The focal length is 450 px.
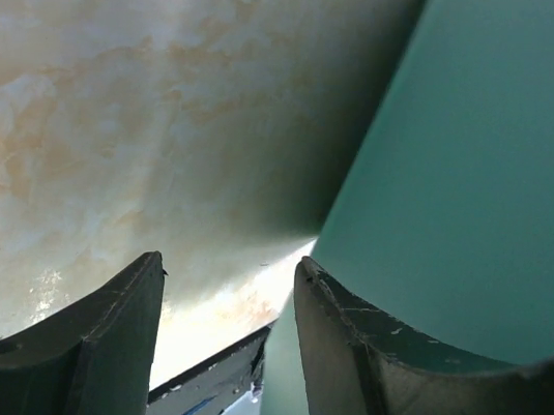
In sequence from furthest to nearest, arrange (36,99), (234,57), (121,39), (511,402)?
(234,57) > (121,39) > (36,99) > (511,402)

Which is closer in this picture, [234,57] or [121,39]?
[121,39]

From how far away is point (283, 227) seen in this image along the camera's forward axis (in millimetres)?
447

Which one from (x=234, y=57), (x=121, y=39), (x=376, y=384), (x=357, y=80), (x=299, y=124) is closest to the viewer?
(x=376, y=384)

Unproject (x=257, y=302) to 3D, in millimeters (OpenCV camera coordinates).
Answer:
(-23, 106, 496)

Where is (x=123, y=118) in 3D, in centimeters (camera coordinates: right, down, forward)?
(-7.1, -4.1, 20.1)

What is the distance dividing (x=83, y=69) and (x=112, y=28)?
20mm

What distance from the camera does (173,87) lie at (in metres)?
0.219

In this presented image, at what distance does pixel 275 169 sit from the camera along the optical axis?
0.365 metres

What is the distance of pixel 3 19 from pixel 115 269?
151 millimetres

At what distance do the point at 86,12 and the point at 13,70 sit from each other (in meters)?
0.035

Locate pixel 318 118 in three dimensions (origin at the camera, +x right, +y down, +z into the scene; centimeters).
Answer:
(3.4, -7.6, 38.8)

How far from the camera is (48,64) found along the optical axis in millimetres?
156

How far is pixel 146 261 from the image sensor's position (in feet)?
0.434

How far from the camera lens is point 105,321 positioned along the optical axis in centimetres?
8.5

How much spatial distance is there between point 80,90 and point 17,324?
0.120 meters

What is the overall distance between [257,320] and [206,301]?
16.4 centimetres

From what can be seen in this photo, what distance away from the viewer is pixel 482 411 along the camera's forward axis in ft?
0.152

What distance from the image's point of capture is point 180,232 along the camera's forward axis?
0.291m

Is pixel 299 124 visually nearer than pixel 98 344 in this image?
No

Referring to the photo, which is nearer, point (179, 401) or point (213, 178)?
point (213, 178)

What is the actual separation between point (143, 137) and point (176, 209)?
0.068 m

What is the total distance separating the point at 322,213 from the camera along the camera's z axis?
53.1 centimetres
